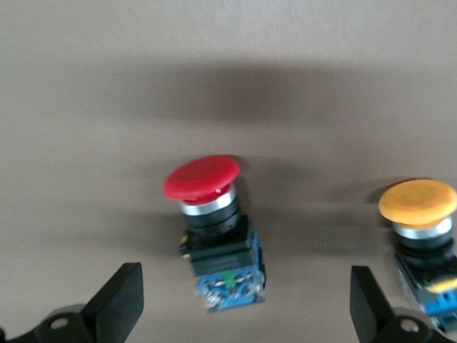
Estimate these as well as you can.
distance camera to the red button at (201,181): 18 centimetres
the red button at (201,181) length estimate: 4 centimetres
